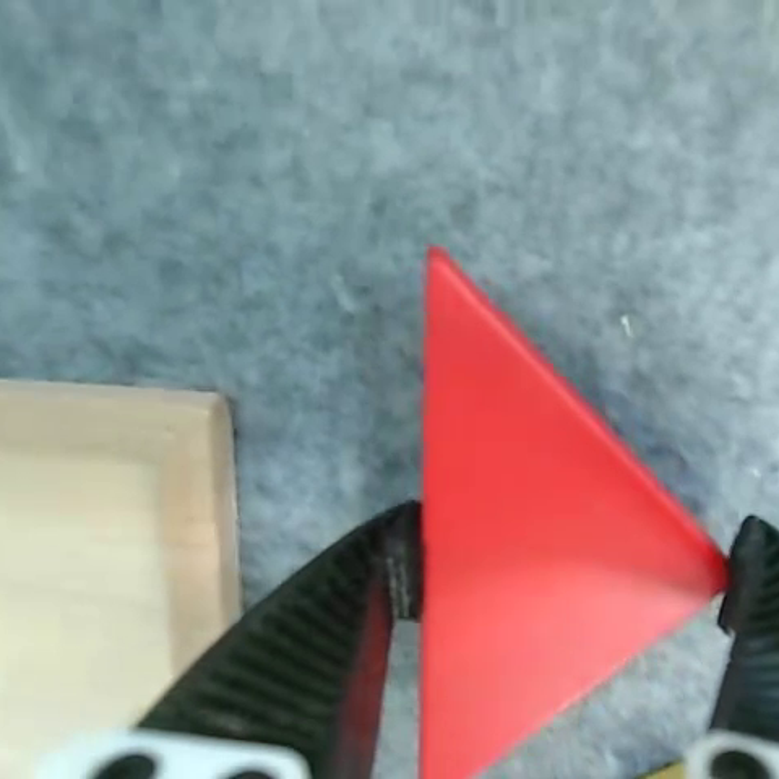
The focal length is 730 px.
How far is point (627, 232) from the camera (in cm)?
11.7
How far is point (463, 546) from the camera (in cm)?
11.6
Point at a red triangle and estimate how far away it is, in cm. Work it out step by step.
Position in the image: (563, 560)
Endpoints: (424, 513), (689, 516)
Size in the image = √((689 - 424)² + (516 - 513)²) = 265 px
Real size ≈ 4.1 cm
Distance = focal length × real size / size in the image = 730 × 4.1 / 265 = 11.3 cm
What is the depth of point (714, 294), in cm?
11.9
